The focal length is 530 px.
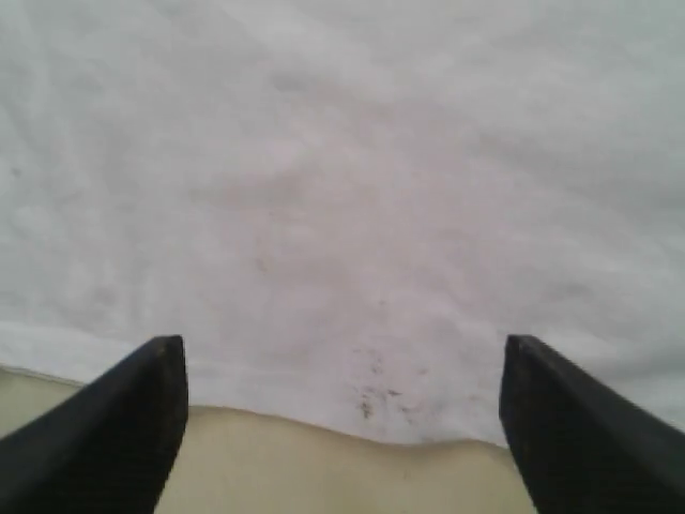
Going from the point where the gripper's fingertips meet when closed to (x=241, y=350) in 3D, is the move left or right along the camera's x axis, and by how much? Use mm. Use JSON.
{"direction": "left", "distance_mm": 39}

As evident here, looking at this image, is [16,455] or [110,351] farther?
[110,351]

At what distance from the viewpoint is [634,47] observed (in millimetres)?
135

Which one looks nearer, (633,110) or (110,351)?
(633,110)

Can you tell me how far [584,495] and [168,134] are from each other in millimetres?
157

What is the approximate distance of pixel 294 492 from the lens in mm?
212

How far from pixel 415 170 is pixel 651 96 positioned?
0.064 m

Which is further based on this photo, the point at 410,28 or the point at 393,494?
the point at 393,494

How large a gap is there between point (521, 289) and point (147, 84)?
0.457 ft

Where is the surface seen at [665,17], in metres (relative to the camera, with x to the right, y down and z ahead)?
(0.080, -0.053, 0.131)

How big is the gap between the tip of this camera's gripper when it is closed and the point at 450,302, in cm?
6.3

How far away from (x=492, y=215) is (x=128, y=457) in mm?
115

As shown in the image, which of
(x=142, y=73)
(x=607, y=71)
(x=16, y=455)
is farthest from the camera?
(x=142, y=73)

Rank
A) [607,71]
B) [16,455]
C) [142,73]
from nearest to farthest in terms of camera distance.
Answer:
1. [16,455]
2. [607,71]
3. [142,73]

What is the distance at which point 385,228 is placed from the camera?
0.170 metres

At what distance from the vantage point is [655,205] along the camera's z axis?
145 mm

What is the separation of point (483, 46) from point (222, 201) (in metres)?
0.098

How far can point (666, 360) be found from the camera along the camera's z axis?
0.157 m

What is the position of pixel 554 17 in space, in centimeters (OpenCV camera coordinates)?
(5.5, -5.6, 13.8)

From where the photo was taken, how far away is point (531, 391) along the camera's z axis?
0.103 m

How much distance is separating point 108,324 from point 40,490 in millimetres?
164

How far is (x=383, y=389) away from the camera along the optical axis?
18.8 centimetres

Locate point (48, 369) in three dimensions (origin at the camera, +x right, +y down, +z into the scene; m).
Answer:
(-0.129, 0.061, 0.236)

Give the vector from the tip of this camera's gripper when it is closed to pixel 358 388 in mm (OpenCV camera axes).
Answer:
(5, 24, 71)

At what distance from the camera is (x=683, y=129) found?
0.451 feet

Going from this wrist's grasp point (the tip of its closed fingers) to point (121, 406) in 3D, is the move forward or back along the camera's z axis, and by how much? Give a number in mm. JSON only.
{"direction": "back", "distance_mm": 32}

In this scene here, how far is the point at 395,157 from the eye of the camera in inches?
6.35
